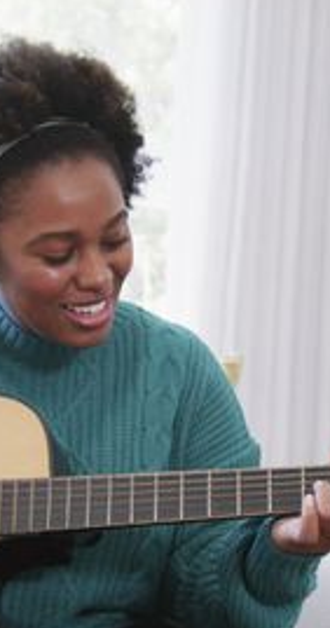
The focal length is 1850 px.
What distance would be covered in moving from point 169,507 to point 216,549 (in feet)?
0.48

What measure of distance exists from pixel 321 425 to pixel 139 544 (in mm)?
1892

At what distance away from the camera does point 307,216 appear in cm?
378

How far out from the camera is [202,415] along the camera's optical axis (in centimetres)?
206

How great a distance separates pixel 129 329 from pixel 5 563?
33 centimetres

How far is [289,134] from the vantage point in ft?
12.2

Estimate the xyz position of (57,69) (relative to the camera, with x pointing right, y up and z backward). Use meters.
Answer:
(-0.12, 0.27, -2.10)

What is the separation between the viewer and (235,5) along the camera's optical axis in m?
3.60

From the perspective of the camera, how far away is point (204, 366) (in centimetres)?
208

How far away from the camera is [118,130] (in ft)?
6.95

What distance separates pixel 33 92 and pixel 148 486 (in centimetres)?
51

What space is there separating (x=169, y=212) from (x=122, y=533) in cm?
171

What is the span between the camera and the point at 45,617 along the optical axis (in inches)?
74.9

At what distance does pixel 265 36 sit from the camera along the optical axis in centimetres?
365

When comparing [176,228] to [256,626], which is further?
[176,228]

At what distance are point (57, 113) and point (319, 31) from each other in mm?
1793

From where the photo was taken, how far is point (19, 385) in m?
2.00

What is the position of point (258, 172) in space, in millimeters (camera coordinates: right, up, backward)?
(183, 275, -3640)

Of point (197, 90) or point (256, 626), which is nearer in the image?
point (256, 626)

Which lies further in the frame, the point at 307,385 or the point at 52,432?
the point at 307,385

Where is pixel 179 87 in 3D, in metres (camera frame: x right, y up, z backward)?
(0.03, 0.43, -3.57)
